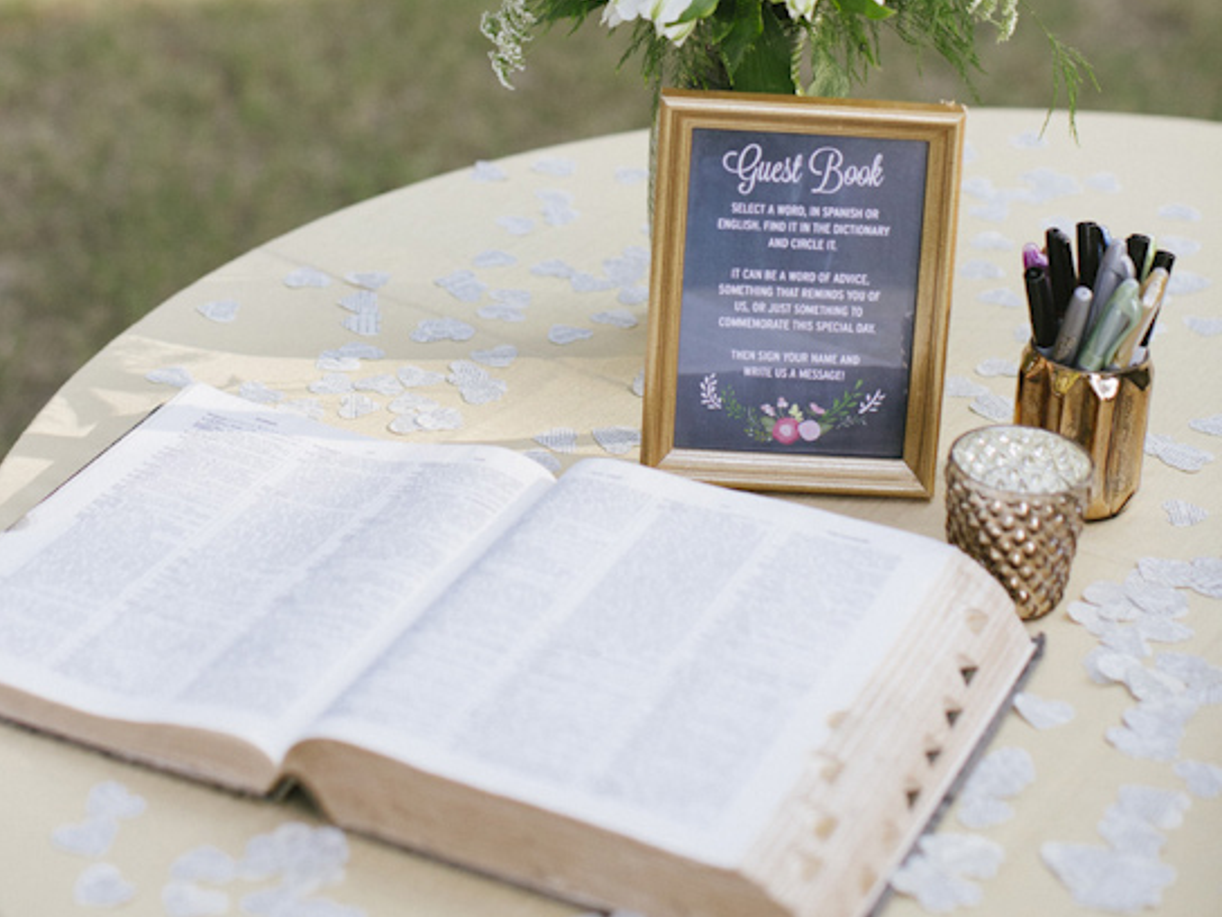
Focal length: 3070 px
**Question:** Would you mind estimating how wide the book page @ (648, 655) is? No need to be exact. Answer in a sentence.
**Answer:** The breadth of the book page @ (648, 655) is about 0.2 m.

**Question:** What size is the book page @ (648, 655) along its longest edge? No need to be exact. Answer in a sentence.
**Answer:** The estimate for the length of the book page @ (648, 655) is 0.3 m.

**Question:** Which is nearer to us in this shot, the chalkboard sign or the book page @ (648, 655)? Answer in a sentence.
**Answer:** The chalkboard sign and the book page @ (648, 655) differ in depth, and the closer of them is the book page.

